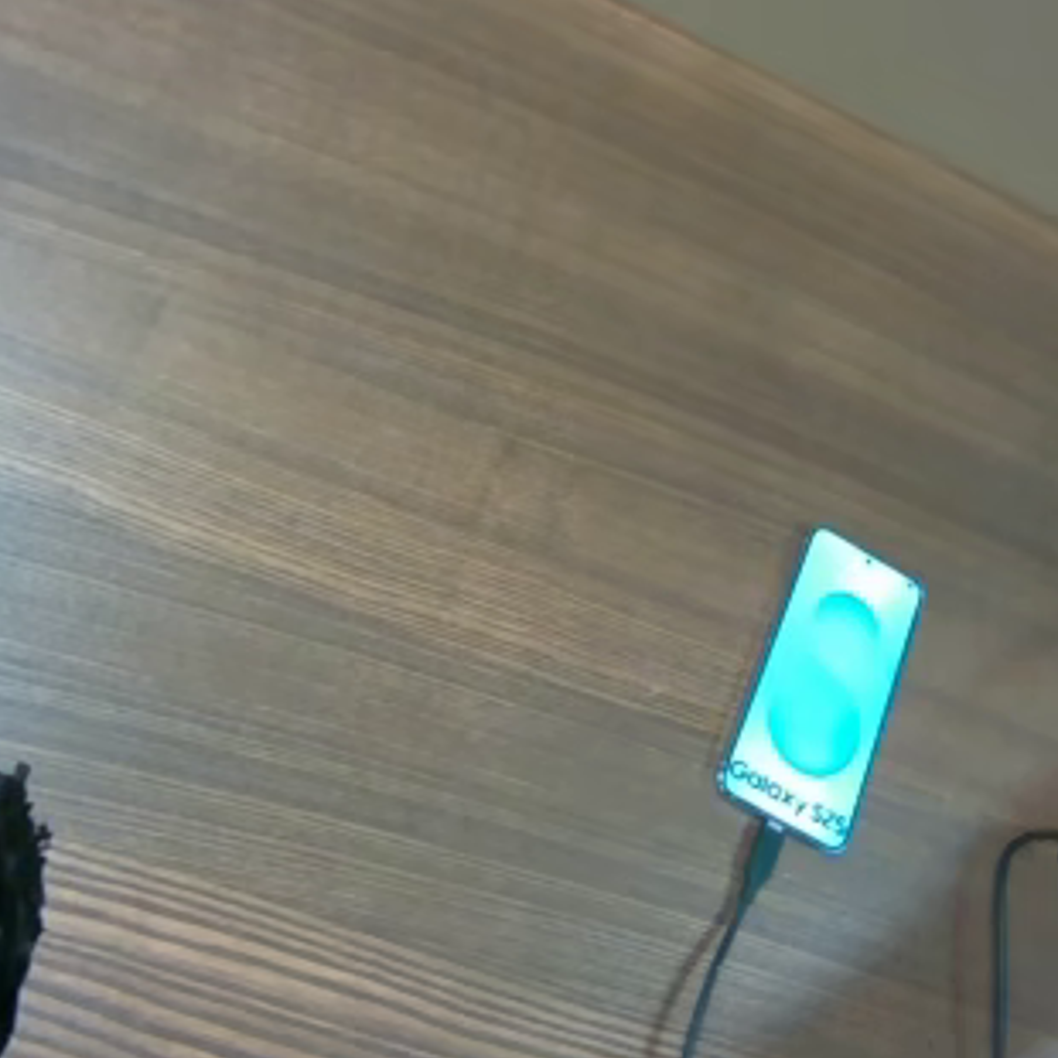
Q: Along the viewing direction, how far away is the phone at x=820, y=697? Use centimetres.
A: 53.8 cm
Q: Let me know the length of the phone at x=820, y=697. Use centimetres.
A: 14.3 cm
